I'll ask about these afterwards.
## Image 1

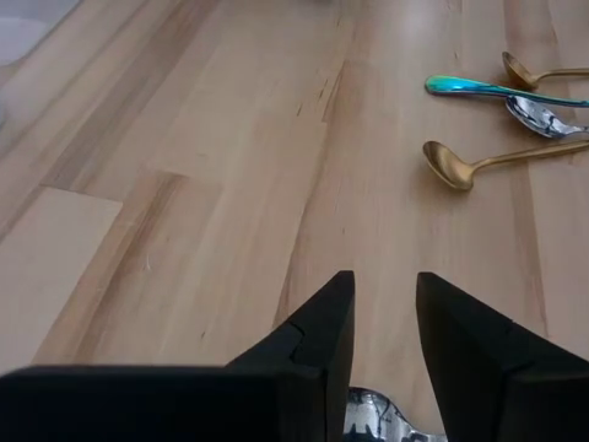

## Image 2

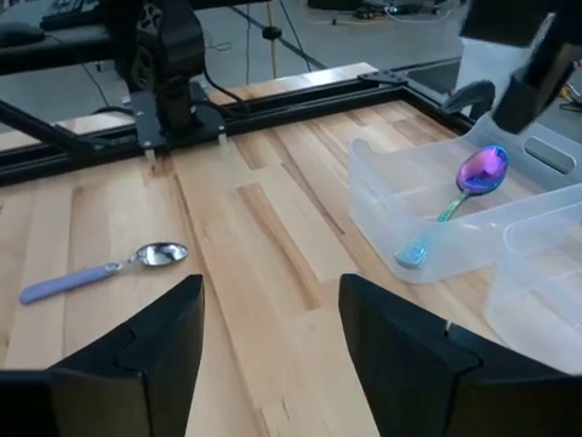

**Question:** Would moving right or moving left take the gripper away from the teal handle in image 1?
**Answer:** left

